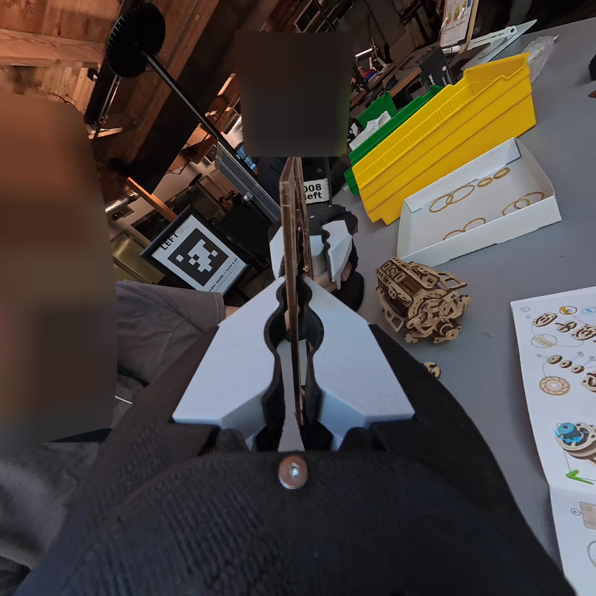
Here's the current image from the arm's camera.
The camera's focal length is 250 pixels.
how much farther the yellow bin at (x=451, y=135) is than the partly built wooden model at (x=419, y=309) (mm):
176
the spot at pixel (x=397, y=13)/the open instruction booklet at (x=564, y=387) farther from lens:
spot at pixel (x=397, y=13)
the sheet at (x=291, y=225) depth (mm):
101
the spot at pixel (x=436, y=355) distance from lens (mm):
264
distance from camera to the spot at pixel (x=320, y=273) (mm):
289
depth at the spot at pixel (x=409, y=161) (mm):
442
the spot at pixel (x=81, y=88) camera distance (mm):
3581
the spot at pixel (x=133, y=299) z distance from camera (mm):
414
